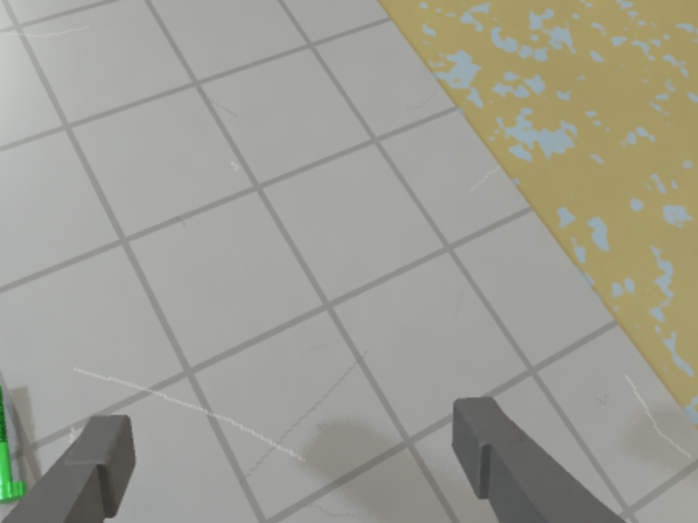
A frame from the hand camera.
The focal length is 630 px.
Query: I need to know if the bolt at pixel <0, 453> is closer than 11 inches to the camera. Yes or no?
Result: Yes.
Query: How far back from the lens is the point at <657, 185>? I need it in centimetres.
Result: ~24.7 centimetres.
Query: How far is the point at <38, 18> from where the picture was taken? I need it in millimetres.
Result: ~220 millimetres.
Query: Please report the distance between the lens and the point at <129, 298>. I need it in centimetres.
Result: ~18.3 centimetres.
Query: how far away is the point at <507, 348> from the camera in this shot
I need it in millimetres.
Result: ~202 millimetres.
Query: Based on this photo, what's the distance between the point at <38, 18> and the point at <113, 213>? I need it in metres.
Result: ~0.086 metres.
